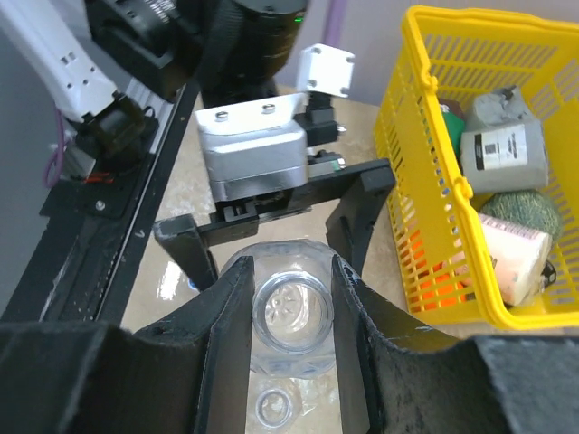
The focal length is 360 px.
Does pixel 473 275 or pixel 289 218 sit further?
pixel 289 218

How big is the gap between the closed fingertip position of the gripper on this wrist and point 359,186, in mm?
82

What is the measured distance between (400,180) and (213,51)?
0.427 meters

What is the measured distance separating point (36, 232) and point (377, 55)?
65.0 cm

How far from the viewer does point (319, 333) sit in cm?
17.0

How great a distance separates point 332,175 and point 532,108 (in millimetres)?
619

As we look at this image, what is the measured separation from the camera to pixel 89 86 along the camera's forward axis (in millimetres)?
426

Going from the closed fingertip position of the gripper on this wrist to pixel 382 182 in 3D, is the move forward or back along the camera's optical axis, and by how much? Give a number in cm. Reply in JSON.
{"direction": "forward", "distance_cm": 5.7}

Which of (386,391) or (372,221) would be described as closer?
(386,391)

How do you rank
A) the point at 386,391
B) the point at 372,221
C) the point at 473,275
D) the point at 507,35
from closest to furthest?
the point at 386,391
the point at 372,221
the point at 473,275
the point at 507,35

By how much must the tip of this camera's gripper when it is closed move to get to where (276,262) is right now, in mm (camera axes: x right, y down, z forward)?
(-9, 3, 33)

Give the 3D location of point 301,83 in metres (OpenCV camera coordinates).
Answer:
(0.002, -0.059, 0.152)

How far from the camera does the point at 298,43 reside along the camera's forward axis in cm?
66.6

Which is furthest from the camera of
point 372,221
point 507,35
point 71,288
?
point 507,35

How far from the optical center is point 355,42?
65.2 centimetres

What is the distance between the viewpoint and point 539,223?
20.66 inches

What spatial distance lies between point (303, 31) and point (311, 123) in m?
0.578

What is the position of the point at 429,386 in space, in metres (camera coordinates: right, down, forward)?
(0.018, 0.022, 0.048)

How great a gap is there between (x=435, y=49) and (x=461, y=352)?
62.2cm

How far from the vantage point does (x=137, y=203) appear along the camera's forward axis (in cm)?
56.6

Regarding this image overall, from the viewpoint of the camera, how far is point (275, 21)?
18.0 centimetres

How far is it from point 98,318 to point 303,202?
40.8cm

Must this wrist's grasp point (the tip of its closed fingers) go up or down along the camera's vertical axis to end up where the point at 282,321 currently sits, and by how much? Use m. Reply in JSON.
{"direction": "down", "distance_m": 0.030}

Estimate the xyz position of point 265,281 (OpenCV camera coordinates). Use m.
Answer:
(-0.015, 0.029, 0.176)

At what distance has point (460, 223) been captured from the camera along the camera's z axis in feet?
1.234

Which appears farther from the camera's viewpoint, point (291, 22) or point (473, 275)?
point (473, 275)

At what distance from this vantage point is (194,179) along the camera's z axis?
60.2cm
